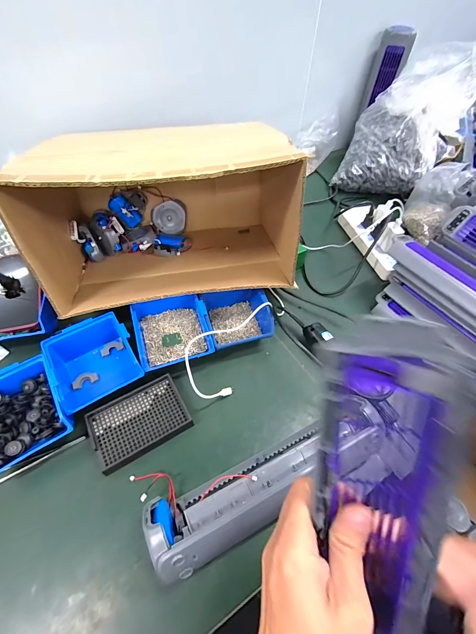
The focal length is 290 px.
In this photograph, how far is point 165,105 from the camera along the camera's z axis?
2.735 ft

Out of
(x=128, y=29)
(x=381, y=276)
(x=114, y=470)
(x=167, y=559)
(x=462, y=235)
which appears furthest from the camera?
(x=128, y=29)

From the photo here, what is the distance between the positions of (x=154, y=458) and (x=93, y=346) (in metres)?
0.235

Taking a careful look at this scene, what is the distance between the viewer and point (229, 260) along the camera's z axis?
598 millimetres

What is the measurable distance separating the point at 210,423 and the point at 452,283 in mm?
457

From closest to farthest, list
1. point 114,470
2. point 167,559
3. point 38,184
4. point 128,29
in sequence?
point 167,559 → point 38,184 → point 114,470 → point 128,29

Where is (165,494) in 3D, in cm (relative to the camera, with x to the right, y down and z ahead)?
(-9.6, 23.6, 38.9)

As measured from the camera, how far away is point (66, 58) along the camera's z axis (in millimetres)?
748

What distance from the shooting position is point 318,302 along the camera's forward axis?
2.032 ft

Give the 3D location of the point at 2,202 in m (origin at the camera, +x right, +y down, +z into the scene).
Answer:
(-0.298, -0.145, 0.372)

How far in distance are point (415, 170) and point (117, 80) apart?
829mm

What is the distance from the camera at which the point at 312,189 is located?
91.0cm

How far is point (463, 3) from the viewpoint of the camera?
45.47 inches

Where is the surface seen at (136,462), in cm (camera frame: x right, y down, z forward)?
(-14.3, 20.5, 41.2)

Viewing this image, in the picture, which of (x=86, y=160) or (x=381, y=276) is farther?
(x=381, y=276)

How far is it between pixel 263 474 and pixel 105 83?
1.016 meters

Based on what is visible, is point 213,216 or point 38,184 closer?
point 38,184

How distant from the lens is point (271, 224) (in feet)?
2.324

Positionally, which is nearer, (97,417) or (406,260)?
(97,417)

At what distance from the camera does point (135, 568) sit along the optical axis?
1.144 feet

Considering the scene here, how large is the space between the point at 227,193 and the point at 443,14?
1422 millimetres

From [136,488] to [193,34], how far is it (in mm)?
993

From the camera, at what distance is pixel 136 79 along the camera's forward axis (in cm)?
79.9
